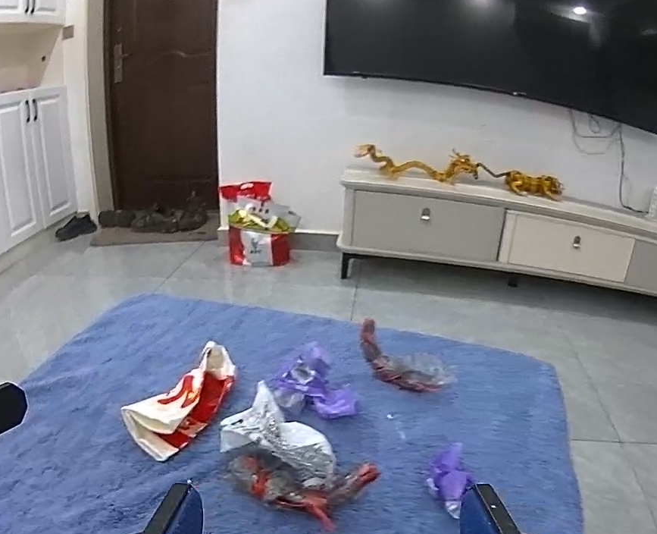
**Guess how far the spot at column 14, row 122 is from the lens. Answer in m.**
Around 2.001 m.

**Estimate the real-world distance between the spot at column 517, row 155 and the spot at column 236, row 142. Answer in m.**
They're about 1.230 m apart.

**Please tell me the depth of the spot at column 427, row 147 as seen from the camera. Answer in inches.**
I'd estimate 76.4 in.

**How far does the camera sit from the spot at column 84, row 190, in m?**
The spot at column 84, row 190 sits about 2.648 m away.

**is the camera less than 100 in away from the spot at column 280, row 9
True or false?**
true

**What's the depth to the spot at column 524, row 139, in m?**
About 1.863 m from the camera.

